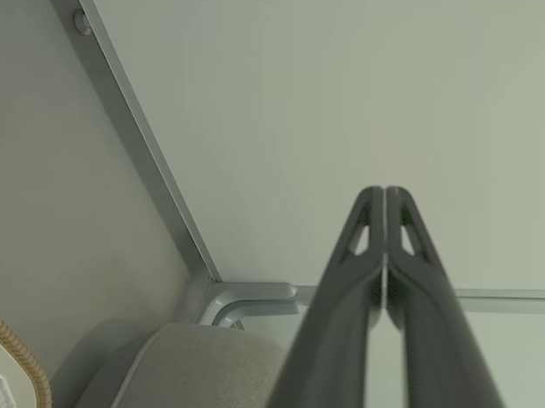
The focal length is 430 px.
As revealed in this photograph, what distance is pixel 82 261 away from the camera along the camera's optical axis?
0.712 meters

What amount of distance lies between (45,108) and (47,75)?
0.046 metres

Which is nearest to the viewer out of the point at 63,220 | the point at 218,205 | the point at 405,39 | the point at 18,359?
the point at 18,359

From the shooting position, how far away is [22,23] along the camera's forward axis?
604 millimetres

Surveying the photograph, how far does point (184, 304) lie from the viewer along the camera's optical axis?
38.16 inches

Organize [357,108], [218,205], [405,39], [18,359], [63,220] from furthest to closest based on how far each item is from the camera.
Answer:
[218,205] > [63,220] > [357,108] > [405,39] > [18,359]

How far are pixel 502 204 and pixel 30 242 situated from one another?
673mm

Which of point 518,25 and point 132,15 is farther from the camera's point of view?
point 132,15

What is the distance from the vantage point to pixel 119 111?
30.40 inches

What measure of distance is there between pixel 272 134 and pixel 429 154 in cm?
24.2

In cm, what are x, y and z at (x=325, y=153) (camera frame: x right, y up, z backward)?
(8.3, 8.0, -66.4)

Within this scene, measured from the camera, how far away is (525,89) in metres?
0.498

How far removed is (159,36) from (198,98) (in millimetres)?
98

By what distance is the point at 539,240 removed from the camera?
65.9 centimetres

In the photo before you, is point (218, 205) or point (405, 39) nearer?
point (405, 39)

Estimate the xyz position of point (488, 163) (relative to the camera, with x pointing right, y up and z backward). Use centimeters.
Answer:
(32.0, 6.0, -59.0)

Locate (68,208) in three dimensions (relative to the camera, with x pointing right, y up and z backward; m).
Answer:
(-0.285, -0.004, -0.685)

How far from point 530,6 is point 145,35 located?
499mm

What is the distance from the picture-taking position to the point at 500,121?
53.9 centimetres

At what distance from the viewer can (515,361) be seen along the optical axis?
2.831ft

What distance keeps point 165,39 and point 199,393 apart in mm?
477

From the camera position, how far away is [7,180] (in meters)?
0.596

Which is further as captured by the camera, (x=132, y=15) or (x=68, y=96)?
(x=68, y=96)
